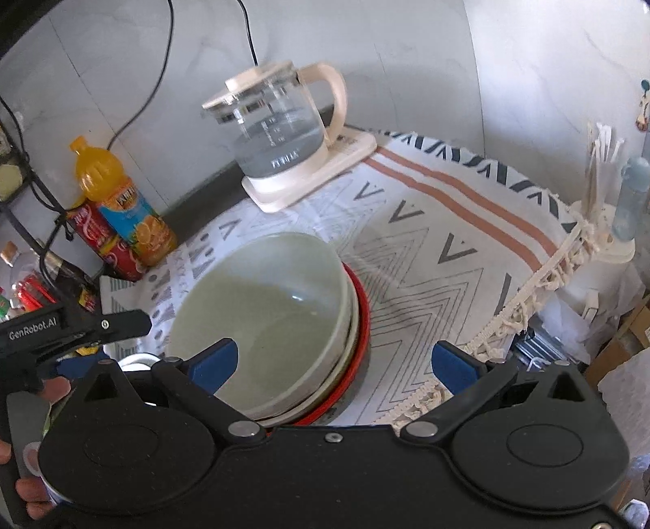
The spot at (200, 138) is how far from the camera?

It's about 51.5 cm away.

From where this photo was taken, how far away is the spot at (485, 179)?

Roughly 35.8 cm.

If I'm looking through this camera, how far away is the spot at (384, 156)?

Approximately 47.7 cm.

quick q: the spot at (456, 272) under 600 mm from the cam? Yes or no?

Yes

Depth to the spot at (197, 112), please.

Depth: 48.3 cm.

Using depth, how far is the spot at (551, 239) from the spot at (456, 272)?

Somewhere around 12.6 cm.

